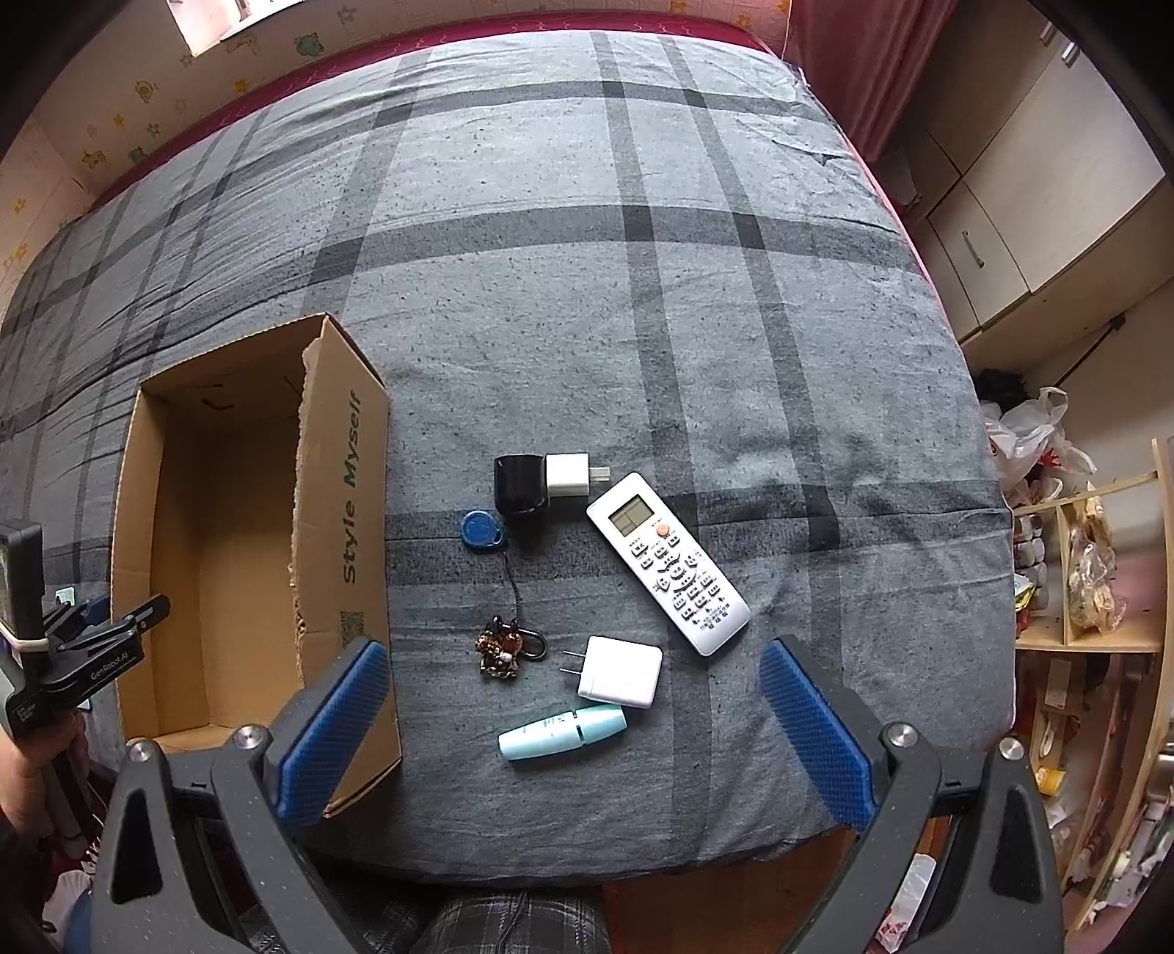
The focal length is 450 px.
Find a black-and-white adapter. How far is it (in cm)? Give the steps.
Location: (547, 481)
Edges: (495, 487), (591, 484)
Apparent size = sqrt((591 - 495)^2 + (487 - 484)^2) = 96 px
Actual size ≈ 6.6 cm
Distance from the camera = focal length * actual size / apparent size = 450 * 6.6 / 96 = 30.9 cm
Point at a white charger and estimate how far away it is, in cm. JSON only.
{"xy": [621, 672], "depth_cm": 28.6}
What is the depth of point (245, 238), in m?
0.39
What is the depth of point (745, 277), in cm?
36.5
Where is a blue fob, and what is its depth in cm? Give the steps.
Location: (481, 530)
Edges: (459, 533), (505, 529)
Apparent size = sqrt((505 - 459)^2 + (533 - 529)^2) = 46 px
Actual size ≈ 3.4 cm
Distance from the camera = focal length * actual size / apparent size = 450 * 3.4 / 46 = 33.3 cm
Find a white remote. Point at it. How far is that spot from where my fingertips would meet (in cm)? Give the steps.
Where the fingertips would meet: pixel (582, 633), depth ≈ 12.9 cm
White remote: pixel (668, 566), depth ≈ 30.5 cm
Forward = object depth - fingertip depth = 30.5 - 12.9 = 17.6 cm
Right of the fingertips ≈ 6.1 cm
Down from the fingertips ≈ 0.3 cm
Distance = sqrt(forward^2 + right^2 + down^2) = sqrt(17.6^2 + 6.1^2 + 0.3^2) = 18.6 cm
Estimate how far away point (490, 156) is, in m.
0.40
